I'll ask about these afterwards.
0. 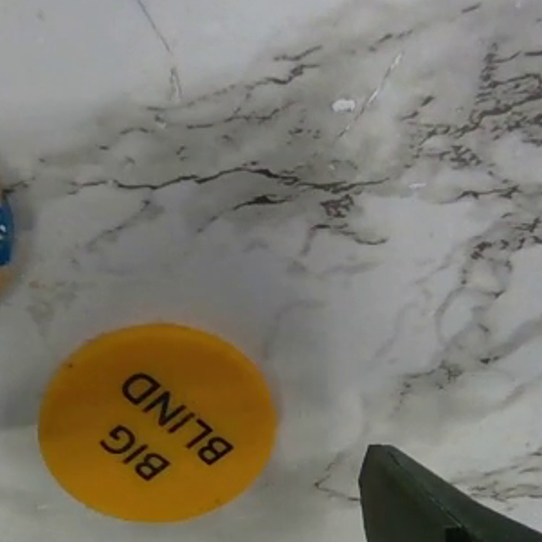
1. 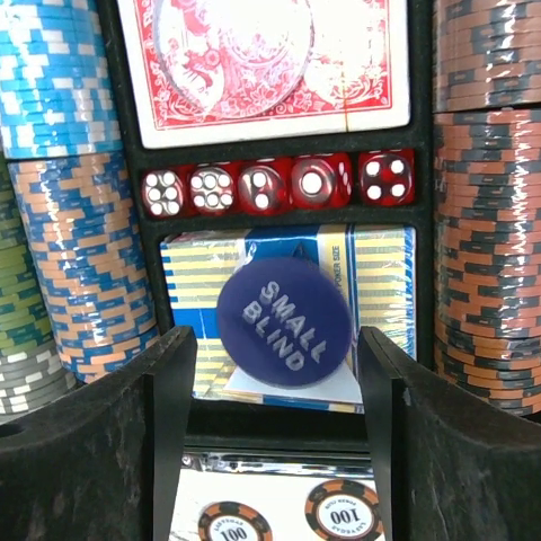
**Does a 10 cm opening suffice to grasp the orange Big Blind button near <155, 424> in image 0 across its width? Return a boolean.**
True

